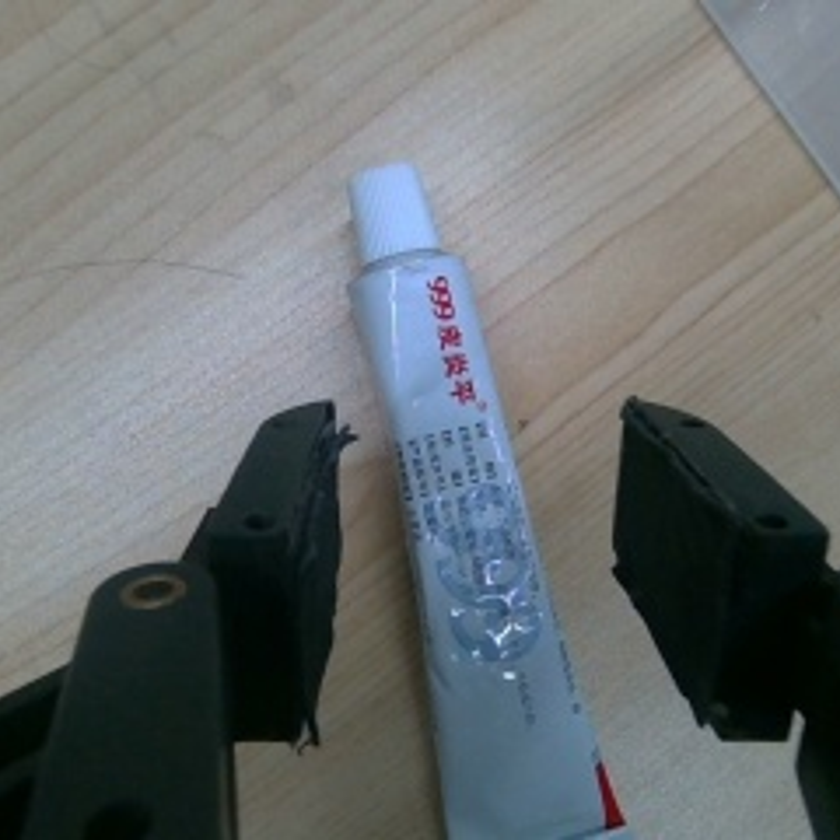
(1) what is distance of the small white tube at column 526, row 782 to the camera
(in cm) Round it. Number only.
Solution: 12
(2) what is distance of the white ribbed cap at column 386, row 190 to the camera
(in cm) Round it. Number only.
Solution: 13
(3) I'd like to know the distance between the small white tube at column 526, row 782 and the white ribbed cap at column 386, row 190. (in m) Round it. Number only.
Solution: 0.10
